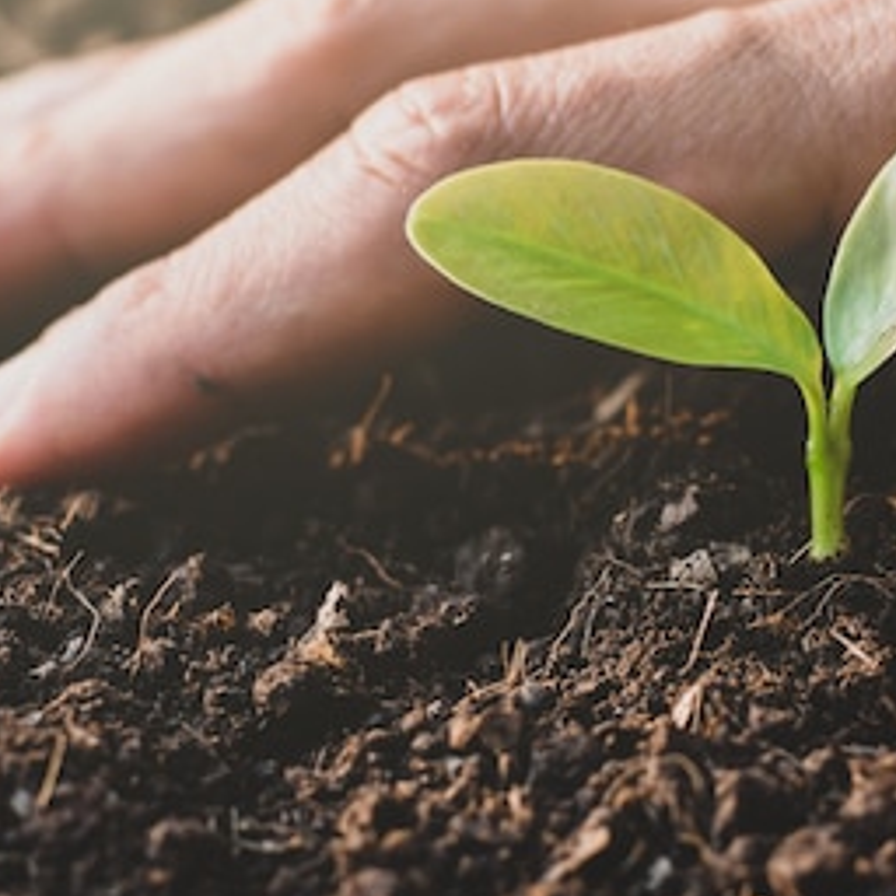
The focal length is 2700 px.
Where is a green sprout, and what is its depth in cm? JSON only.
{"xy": [729, 292], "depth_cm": 22.7}
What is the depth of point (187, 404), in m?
0.265
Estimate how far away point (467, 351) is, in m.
0.278
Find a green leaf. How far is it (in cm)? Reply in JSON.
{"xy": [614, 264], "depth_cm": 22.6}
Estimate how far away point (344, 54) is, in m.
0.297
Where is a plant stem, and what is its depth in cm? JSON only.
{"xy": [827, 470], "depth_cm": 23.4}
